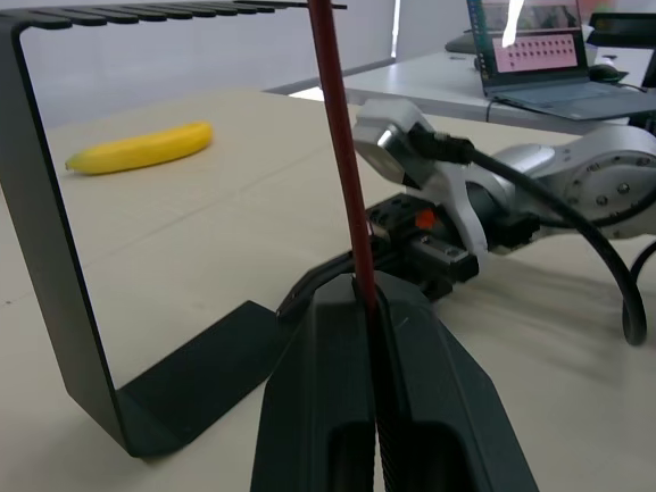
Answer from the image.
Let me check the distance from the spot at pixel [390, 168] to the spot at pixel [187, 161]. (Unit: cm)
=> Around 39.6 centimeters.
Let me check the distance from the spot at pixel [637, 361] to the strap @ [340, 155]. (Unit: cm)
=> Around 26.9 centimeters.
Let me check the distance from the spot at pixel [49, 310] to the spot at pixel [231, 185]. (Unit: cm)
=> Around 32.9 centimeters.
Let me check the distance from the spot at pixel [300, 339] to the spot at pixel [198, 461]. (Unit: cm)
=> Around 17.3 centimeters.
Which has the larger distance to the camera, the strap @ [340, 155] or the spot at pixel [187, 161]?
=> The more distant is the spot at pixel [187, 161].
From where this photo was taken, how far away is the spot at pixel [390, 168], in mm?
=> Roughly 241 millimeters from the viewpoint.
